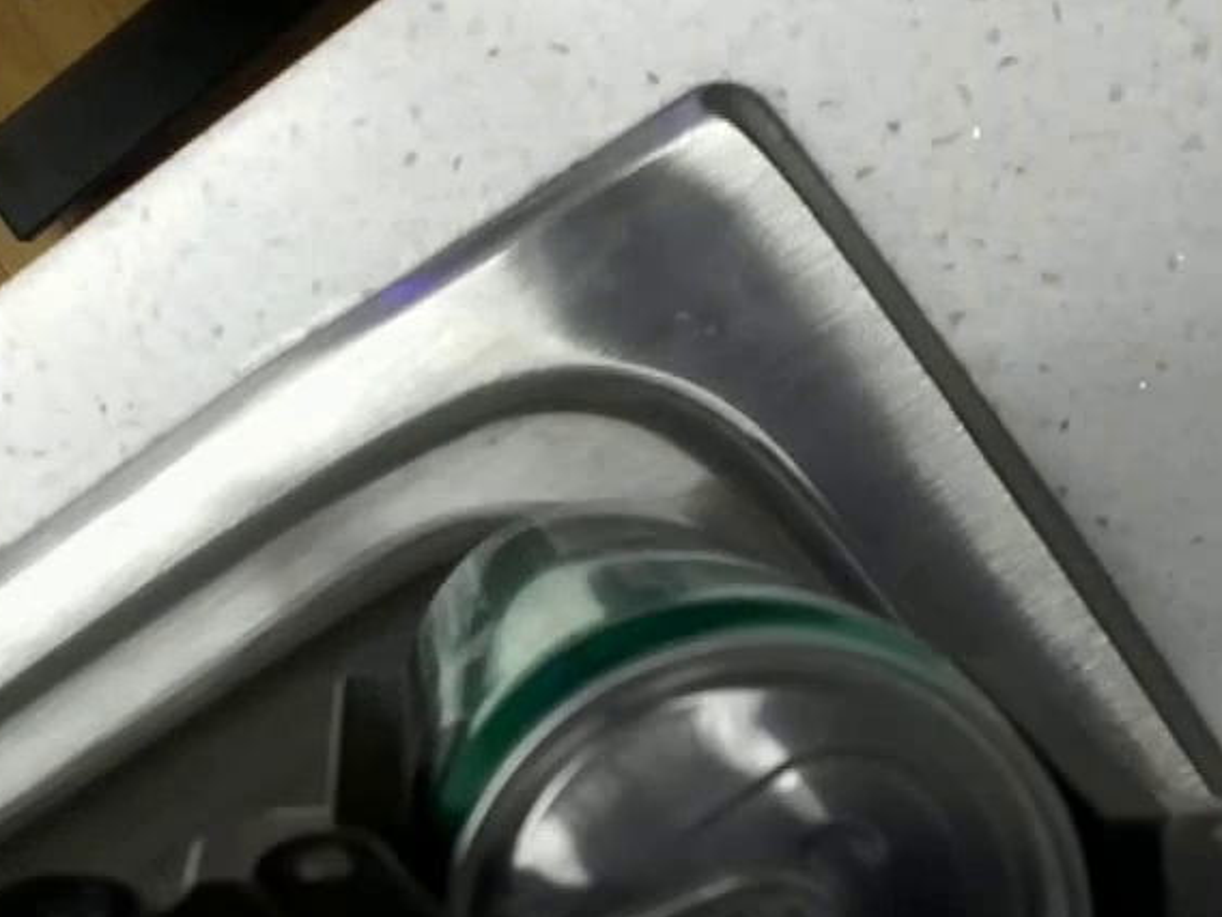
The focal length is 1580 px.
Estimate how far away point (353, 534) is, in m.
0.268
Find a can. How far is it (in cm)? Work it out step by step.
Pixel: (749, 812)
Edge pixels: (432, 806), (1062, 802)
Apparent size = sqrt((1062 - 432)^2 + (806 - 802)^2) = 630 px
Physical size: about 5.5 cm
Depth = focal length * physical size / apparent size = 1580 * 5.5 / 630 = 13.8 cm
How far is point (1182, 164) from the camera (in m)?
0.247
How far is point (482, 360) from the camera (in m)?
0.261
